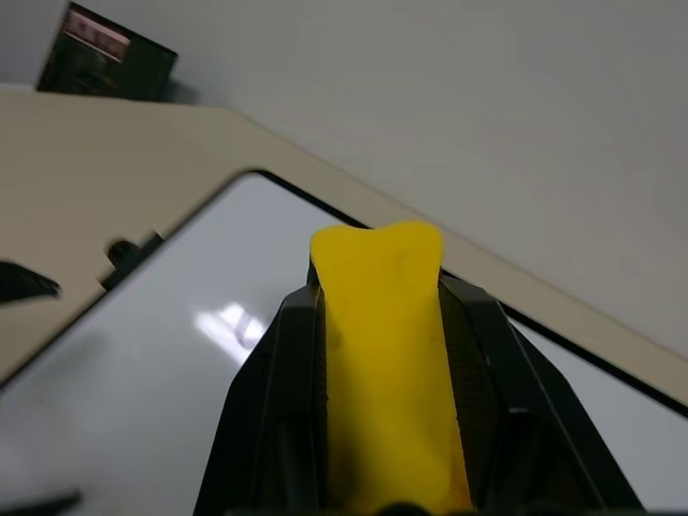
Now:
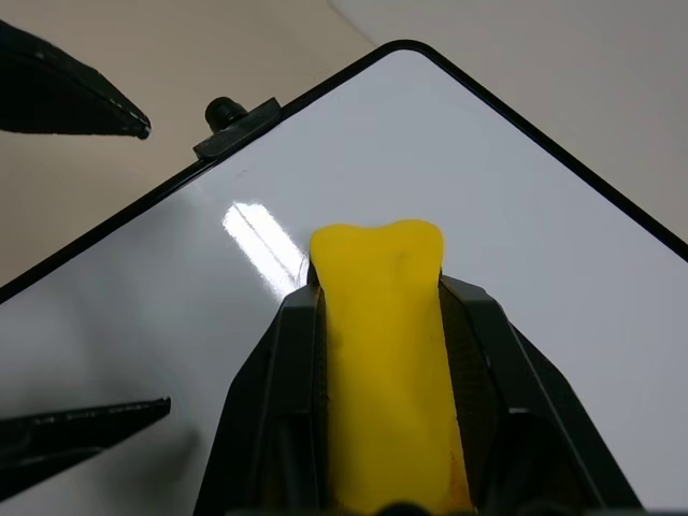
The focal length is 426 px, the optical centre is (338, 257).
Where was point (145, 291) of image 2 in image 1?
[83, 411]
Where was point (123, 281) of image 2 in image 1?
[64, 407]
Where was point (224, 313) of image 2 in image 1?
[146, 413]
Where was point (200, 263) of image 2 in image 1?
[124, 379]
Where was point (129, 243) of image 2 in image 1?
[67, 376]
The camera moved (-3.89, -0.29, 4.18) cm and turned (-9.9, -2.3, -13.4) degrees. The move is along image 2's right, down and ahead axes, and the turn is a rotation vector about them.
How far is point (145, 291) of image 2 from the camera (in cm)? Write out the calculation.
In image 1: (83, 411)
Lens distortion: small
With the camera's turn undone = (83, 411) rotated by (9.9, 2.3, 13.4) degrees = (95, 273)
Parallax in x = 95 − 145 = -50 px
Pixels from centre = 95 − 338 = -243 px
Depth = (focal length × move right − pixels from centre × move ahead) ÷ parallax = (426 × (-3.89) − (-243) × 4.18) ÷ (-50) = (-1657.14 − (-1015.74)) ÷ (-50) = -641.4 ÷ (-50) = 12.8 cm
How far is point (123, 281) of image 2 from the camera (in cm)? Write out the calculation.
In image 1: (64, 407)
Lens distortion: small
With the camera's turn undone = (64, 407) rotated by (9.9, 2.3, 13.4) degrees = (78, 266)
Parallax in x = 78 − 123 = -45 px
Pixels from centre = 78 − 338 = -260 px
Depth = (focal length × move right − pixels from centre × move ahead) ÷ parallax = (426 × (-3.89) − (-260) × 4.18) ÷ (-45) = (-1657.14 − (-1086.8)) ÷ (-45) = -570.34 ÷ (-45) = 12.7 cm
